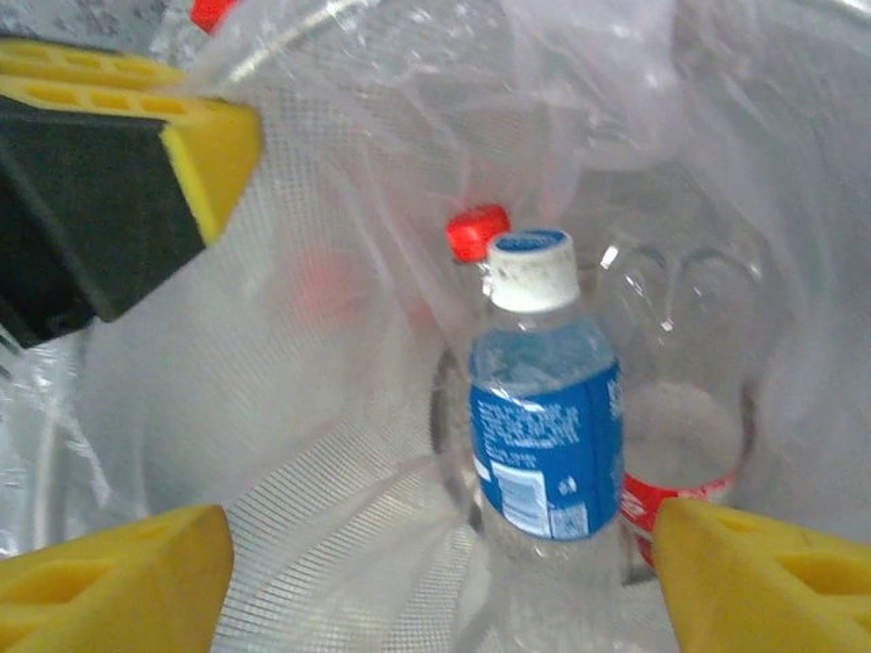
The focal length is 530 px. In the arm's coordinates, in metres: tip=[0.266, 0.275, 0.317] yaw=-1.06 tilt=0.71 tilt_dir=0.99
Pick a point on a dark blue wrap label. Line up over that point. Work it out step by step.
Dark blue wrap label: pixel (549, 449)
Going straight down, the gripper lands at: (553, 472)
Error right in the image ≈ -0.001 m
Error up in the image ≈ 0.007 m
Image right, in the arm's axes = (cos(yaw), sin(yaw)) = (cos(-1.06), sin(-1.06)) = (0.489, -0.872)
Image up, in the arm's axes = (-sin(yaw), cos(yaw)) = (0.872, 0.489)
Move = error right · image right + error up · image up = -0.001 · (0.489, -0.872) + 0.007 · (0.872, 0.489) = (0.006, 0.004) m
New position = tip + move = (0.266, 0.275) + (0.006, 0.004) = (0.272, 0.279) m
Distance to move = √(0.006² + 0.004²) = 0.007 m
Already lined up (within 0.02 m)? 0.007 < 0.02, so yes
